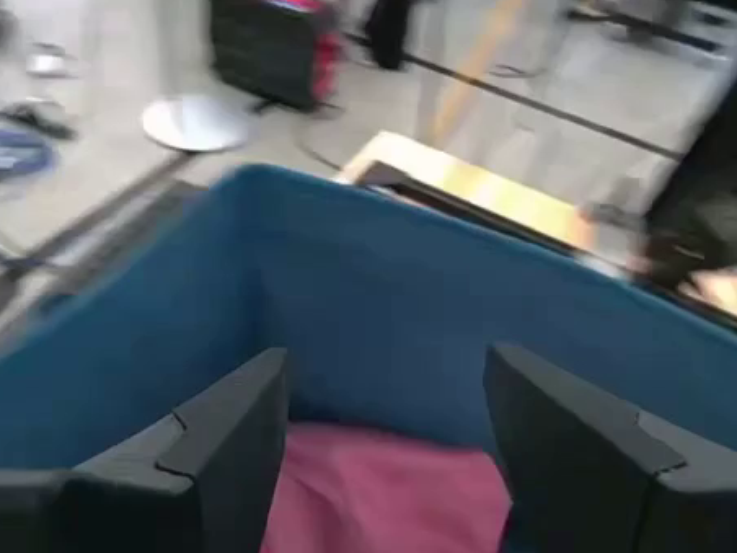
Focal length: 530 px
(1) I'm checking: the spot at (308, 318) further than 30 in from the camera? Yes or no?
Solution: No.
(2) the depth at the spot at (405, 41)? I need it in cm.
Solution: About 248.6 cm.
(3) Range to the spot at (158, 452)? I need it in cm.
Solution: About 6.2 cm.
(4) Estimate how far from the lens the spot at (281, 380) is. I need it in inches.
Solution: About 3.8 in.
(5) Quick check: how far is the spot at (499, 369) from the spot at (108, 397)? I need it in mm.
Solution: About 210 mm.
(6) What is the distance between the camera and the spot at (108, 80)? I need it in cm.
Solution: About 215.2 cm.
